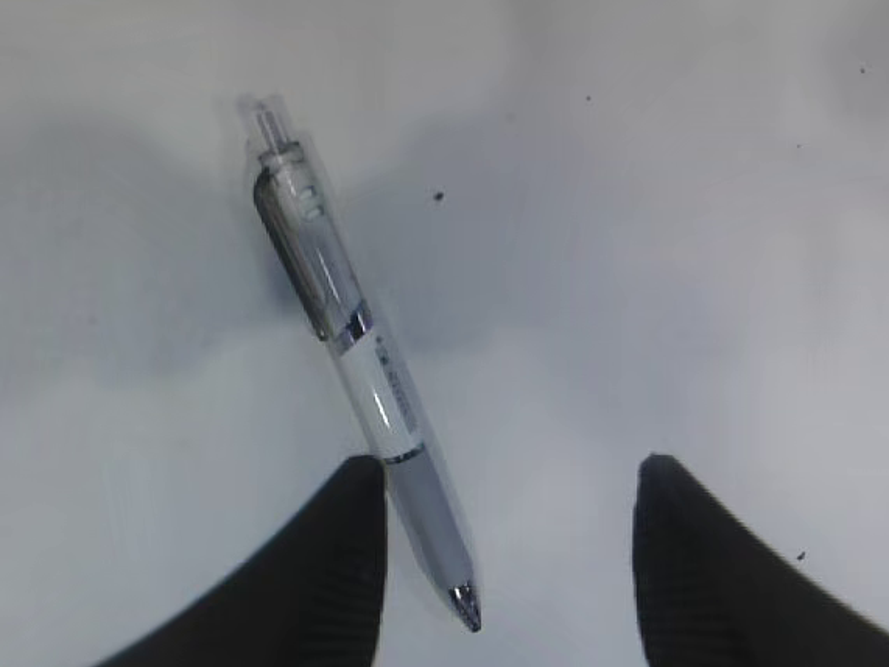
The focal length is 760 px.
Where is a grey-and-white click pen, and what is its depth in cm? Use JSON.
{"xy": [365, 374], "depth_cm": 19.5}
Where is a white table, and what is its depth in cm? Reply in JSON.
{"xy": [748, 271], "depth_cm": 24.4}
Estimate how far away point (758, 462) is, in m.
0.248
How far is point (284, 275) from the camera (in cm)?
19.5
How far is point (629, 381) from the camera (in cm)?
23.1
